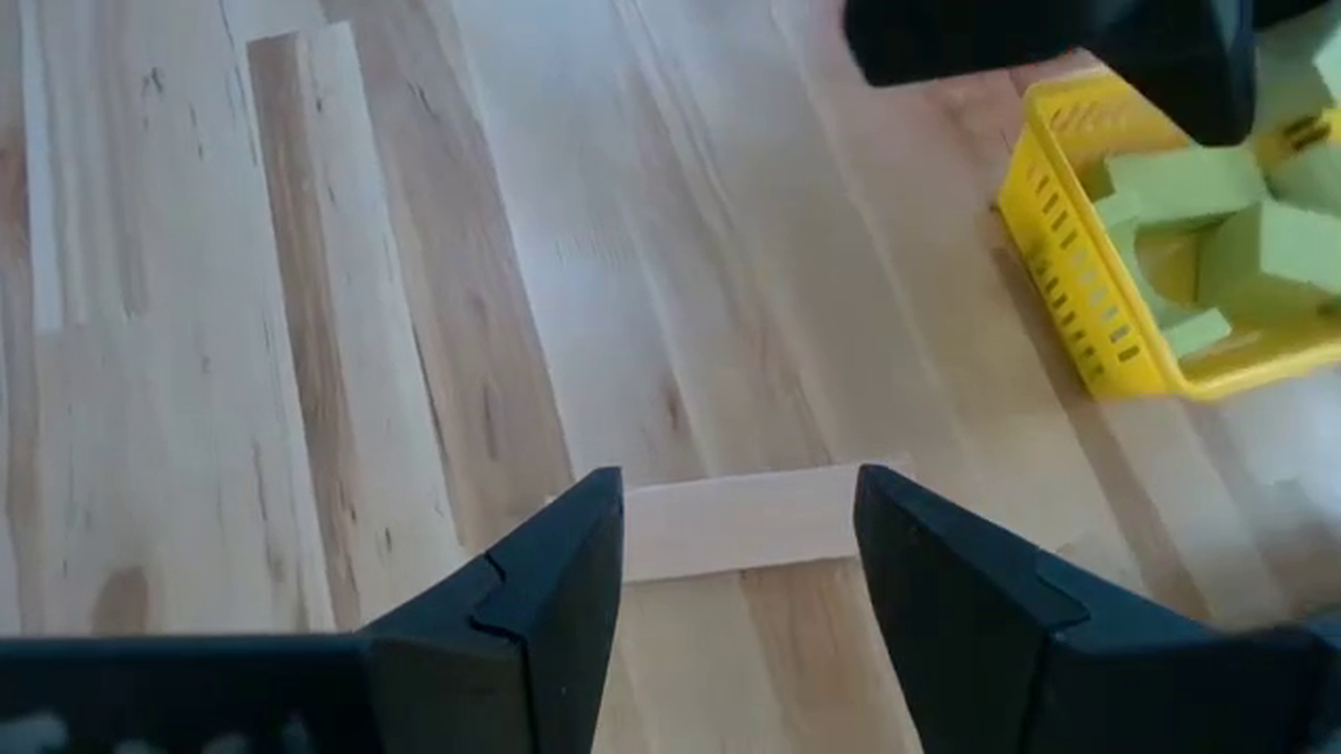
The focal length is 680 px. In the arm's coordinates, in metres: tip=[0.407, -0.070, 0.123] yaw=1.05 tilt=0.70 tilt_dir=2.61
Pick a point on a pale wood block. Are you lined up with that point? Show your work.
Pale wood block: at (738, 516)
Where the gripper would land if it went straight down: (710, 561)
Offset right in the picture ≈ 0.010 m
Offset up in the picture ≈ 0.015 m
Picture right, in the arm's axes = (cos(yaw), sin(yaw)) = (cos(1.05), sin(1.05)) = (0.498, 0.867)
Picture up, in the arm's axes = (-sin(yaw), cos(yaw)) = (-0.867, 0.498)
Move = offset right · picture right + offset up · picture up = 0.010 · (0.498, 0.867) + 0.015 · (-0.867, 0.498) = (-0.008, 0.016) m
New position = tip + move = (0.407, -0.070) + (-0.008, 0.016) = (0.399, -0.054) m
Length of the move = √((-0.008)² + 0.016²) = 0.018 m
Lined up (within 0.02 m)? 0.018 < 0.02, so yes
